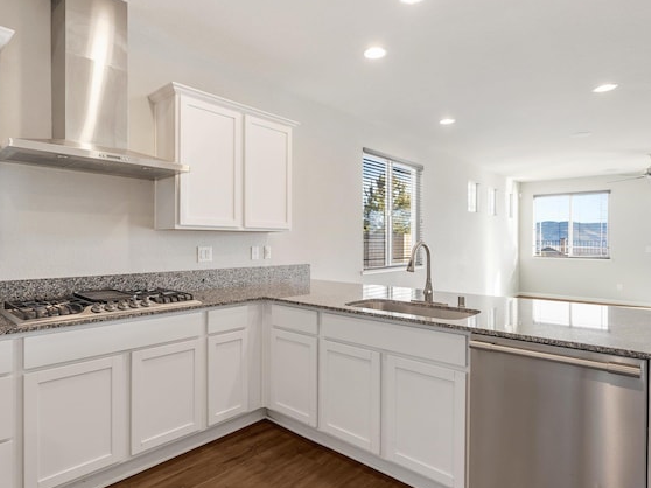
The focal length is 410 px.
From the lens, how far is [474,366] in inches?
71.4

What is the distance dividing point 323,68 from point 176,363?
2.46 meters

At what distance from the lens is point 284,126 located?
331 cm

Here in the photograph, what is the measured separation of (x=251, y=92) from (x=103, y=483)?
2.91m

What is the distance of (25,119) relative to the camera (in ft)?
7.33

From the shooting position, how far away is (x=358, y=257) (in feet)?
15.1

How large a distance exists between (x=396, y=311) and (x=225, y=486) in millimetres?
1407

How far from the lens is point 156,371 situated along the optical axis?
222 cm

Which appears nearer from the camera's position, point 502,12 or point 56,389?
point 56,389

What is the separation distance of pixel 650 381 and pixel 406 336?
0.95m

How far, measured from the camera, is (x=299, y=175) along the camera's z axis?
3.86 m

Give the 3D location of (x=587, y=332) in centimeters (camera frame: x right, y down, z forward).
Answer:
(107, 36, 169)

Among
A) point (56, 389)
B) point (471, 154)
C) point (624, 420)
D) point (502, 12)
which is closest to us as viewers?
point (624, 420)

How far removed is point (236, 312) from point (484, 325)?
59.1 inches

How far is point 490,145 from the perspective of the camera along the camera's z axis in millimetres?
5878

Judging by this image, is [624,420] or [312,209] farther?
[312,209]

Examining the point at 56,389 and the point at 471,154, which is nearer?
the point at 56,389

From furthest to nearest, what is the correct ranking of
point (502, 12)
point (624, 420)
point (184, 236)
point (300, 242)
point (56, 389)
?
point (300, 242), point (184, 236), point (502, 12), point (56, 389), point (624, 420)

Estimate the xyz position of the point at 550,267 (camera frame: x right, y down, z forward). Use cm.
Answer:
(498, 54, 924)

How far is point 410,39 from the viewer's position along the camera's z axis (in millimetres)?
2834

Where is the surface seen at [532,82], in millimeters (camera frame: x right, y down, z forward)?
(1777, -1386, 3593)

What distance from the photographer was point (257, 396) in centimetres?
276

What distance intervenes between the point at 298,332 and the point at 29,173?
1775mm
